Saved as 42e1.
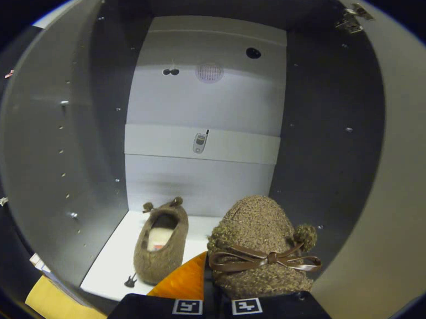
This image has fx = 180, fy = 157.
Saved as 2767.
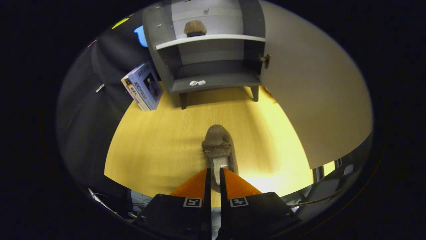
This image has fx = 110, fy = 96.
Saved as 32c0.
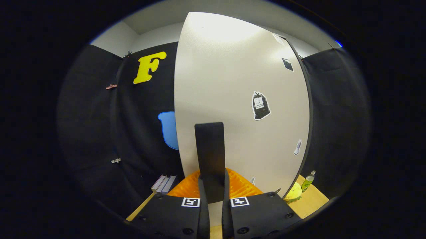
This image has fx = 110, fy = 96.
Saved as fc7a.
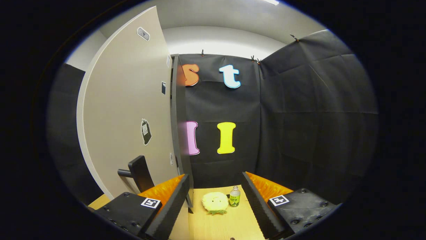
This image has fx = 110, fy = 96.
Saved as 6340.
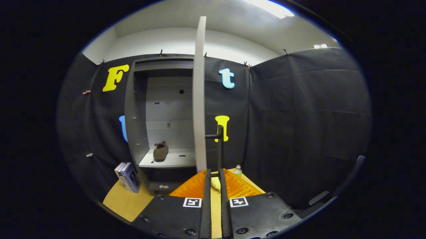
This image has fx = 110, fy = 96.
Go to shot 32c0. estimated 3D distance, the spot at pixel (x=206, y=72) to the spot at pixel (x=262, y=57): 11.8 cm
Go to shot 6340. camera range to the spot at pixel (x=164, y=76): 66.0 cm
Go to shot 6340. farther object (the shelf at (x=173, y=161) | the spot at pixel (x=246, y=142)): The spot at pixel (x=246, y=142)
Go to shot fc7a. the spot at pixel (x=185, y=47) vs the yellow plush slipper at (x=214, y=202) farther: The spot at pixel (x=185, y=47)
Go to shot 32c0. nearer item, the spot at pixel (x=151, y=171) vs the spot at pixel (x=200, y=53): The spot at pixel (x=200, y=53)
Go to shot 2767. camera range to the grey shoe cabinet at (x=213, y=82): 36.0 cm
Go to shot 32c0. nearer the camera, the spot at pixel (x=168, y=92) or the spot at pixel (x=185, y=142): The spot at pixel (x=185, y=142)
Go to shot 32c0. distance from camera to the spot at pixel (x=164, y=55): 58.4 cm
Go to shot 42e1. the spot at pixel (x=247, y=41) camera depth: 35.3 cm
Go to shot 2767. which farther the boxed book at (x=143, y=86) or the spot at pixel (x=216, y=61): The spot at pixel (x=216, y=61)
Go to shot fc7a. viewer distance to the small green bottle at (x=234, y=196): 47.9 cm
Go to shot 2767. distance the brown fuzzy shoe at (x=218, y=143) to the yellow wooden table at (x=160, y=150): 23.0 cm
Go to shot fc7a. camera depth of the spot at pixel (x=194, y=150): 92.2 cm
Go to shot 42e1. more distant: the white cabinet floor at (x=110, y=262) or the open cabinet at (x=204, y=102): The open cabinet
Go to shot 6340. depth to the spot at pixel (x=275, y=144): 94.0 cm
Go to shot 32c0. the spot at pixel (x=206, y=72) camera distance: 14.3 cm
